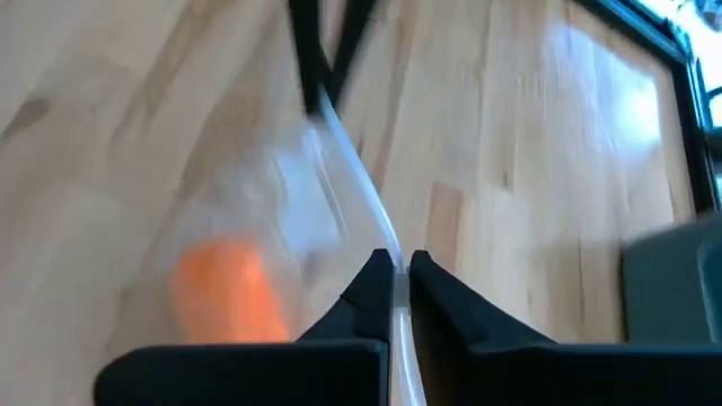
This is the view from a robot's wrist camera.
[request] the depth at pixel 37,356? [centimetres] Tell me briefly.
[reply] The depth of pixel 37,356 is 17.0 cm.
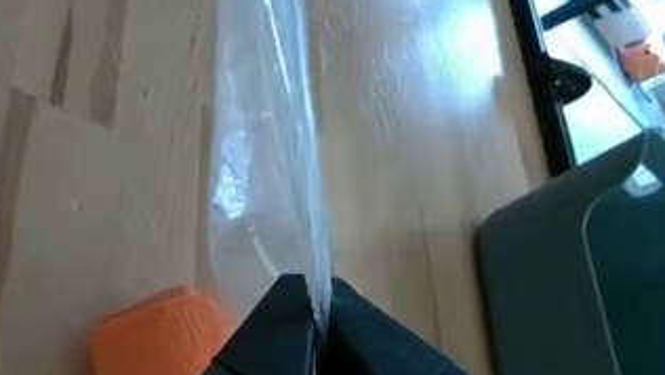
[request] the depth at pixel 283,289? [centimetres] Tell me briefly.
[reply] The depth of pixel 283,289 is 10.0 cm.
